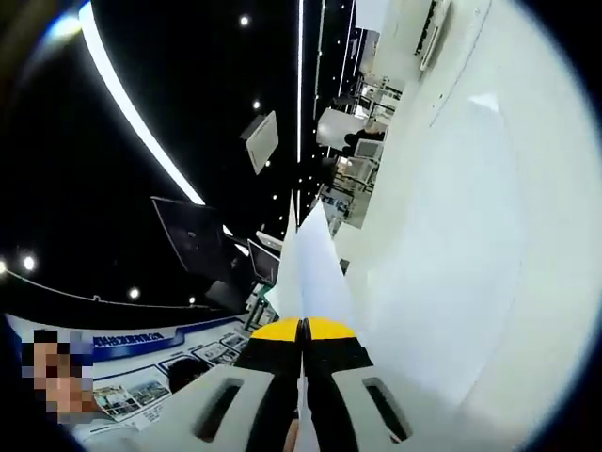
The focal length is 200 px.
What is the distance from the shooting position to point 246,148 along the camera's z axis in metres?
2.917

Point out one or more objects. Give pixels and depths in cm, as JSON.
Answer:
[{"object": "table", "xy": [461, 217], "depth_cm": 13.1}]

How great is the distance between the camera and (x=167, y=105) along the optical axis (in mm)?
1543

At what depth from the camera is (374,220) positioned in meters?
0.511

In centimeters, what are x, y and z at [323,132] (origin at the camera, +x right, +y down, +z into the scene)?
(62.2, -283.4, 533.6)

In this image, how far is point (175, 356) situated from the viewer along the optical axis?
1.697 m

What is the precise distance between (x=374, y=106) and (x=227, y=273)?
3.305 m

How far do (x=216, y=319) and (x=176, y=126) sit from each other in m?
4.274

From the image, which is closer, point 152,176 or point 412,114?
point 412,114

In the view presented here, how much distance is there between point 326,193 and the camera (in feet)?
16.847

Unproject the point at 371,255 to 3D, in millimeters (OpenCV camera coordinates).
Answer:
(151, 59, 414)

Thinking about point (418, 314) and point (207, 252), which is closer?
point (418, 314)

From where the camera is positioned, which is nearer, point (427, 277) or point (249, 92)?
point (427, 277)

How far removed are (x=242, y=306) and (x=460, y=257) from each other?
5.342 feet

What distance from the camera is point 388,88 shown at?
3.840 meters

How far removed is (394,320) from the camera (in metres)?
0.183

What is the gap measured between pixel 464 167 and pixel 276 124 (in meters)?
3.749

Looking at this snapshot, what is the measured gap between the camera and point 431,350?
100mm
